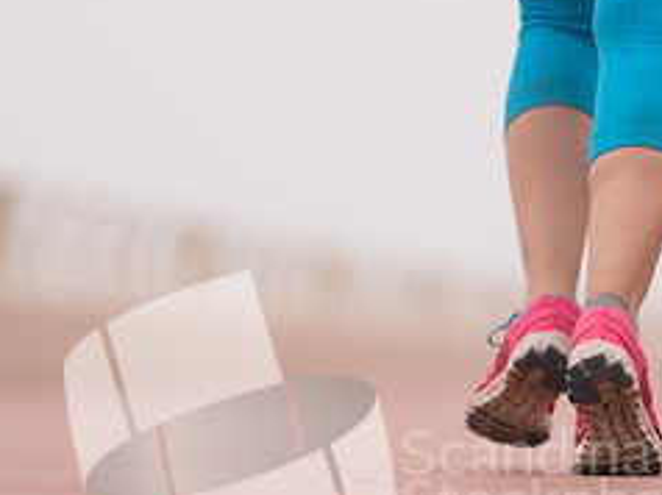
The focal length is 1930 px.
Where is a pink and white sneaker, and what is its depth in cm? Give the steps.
Location: (613, 396)
Opposite edges: (599, 293), (624, 474)
Size in pixels = sqrt((624 - 599)^2 + (474 - 293)^2) = 183 px
Physical size: about 20.0 cm
Distance = focal length * physical size / size in pixels = 1930 * 20.0 / 183 = 210.9 cm
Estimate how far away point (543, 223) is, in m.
2.547
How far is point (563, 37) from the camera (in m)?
2.616
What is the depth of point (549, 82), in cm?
259.9
